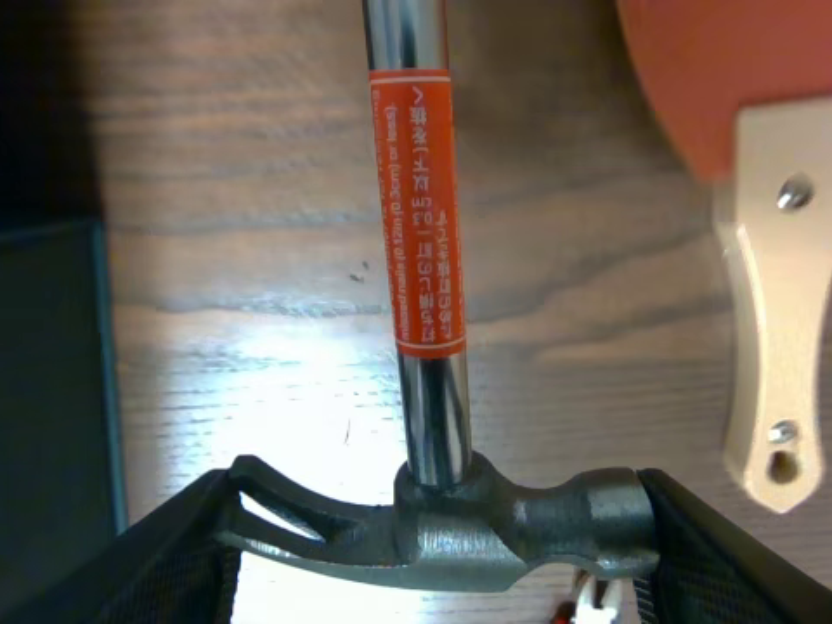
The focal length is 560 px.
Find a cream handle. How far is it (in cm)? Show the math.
Pixel: (786, 208)
Edges: (757, 499), (796, 101)
Size in pixels = sqrt((796 - 757)^2 + (499 - 101)^2) = 400 px
True size ≈ 12.3 cm
Distance = focal length * true size / size in pixels = 560 * 12.3 / 400 = 17.2 cm
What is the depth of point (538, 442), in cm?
19.6
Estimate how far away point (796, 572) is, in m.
0.065
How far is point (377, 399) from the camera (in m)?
0.193
